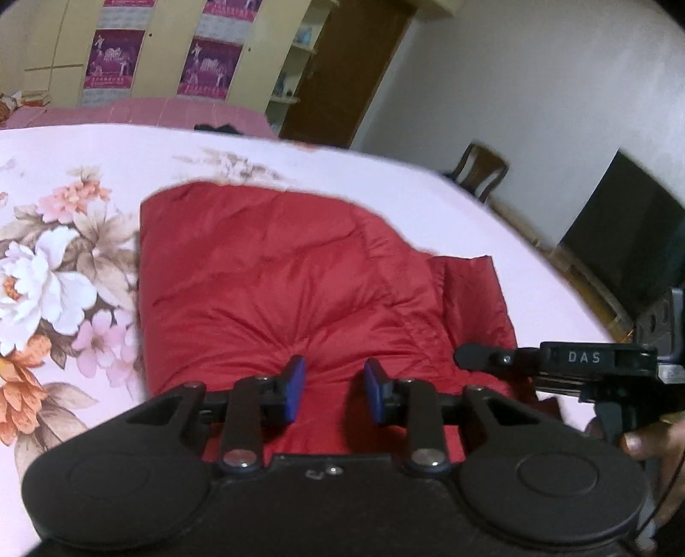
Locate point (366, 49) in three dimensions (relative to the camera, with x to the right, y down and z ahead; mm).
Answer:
(274, -2348, 2444)

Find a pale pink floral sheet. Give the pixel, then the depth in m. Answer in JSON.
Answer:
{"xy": [64, 266], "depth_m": 0.202}

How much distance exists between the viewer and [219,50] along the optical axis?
1.670 metres

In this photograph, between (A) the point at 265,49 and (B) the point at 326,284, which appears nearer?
(B) the point at 326,284

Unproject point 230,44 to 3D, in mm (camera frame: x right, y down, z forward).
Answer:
(-767, -1762, 1671)

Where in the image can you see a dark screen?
(629, 244)

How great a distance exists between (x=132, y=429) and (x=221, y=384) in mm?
64

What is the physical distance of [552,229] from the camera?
1658 millimetres

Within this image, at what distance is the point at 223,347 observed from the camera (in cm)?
13.9

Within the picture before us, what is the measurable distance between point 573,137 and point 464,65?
3.874ft

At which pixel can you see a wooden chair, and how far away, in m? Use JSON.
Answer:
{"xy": [479, 172], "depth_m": 2.061}

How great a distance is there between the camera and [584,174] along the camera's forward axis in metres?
1.416

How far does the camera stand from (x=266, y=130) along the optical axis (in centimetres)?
154.9

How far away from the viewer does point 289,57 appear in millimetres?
2207

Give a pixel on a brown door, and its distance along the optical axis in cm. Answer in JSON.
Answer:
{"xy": [346, 73], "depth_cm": 256.8}

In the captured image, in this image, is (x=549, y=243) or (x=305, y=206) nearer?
(x=305, y=206)

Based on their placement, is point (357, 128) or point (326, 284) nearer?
point (326, 284)

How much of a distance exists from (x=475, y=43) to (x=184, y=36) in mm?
2258

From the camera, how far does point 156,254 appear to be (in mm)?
174

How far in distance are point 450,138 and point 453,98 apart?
0.374m

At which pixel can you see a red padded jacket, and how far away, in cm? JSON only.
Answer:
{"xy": [274, 274], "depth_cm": 15.9}

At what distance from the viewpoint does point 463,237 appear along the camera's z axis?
24.18 inches
